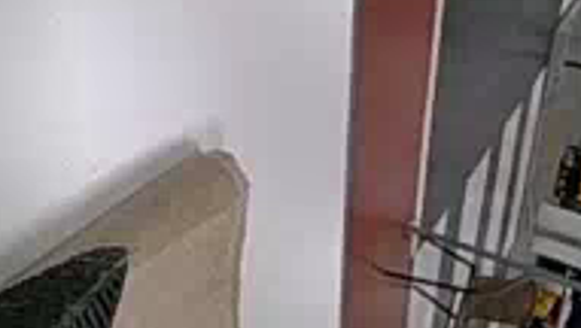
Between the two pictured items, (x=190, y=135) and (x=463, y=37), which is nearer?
(x=190, y=135)

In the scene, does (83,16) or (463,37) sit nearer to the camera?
(83,16)

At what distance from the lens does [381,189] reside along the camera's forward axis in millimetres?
3259

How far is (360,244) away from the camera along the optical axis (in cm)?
322.2

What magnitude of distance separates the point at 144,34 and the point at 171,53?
0.027 meters

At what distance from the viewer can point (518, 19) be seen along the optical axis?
16.165 feet

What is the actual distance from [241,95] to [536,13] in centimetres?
565.8

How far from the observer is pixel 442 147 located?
399.1 centimetres

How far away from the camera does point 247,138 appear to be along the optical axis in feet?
1.635

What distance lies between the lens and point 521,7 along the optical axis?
4.889 m

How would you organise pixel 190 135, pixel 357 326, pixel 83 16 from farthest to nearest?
1. pixel 357 326
2. pixel 190 135
3. pixel 83 16

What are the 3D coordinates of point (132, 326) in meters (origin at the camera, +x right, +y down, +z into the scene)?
(-0.084, 0.087, 0.388)

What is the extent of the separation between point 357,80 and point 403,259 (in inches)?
63.34

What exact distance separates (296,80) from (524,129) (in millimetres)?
6211

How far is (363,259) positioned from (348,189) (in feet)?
1.846

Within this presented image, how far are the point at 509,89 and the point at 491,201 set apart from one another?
40.40 inches

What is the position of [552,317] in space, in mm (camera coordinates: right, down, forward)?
(3630, 2142, 9000)

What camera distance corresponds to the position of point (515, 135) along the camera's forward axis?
596.0 centimetres

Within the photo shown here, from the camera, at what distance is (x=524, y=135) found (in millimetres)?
6334

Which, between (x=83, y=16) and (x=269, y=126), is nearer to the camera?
(x=83, y=16)

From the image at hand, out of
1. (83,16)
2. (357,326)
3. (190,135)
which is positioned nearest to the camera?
(83,16)

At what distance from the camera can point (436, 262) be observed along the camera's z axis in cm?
468.0

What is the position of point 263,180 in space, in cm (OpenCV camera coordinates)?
(-2.0, 1.2, 53.7)
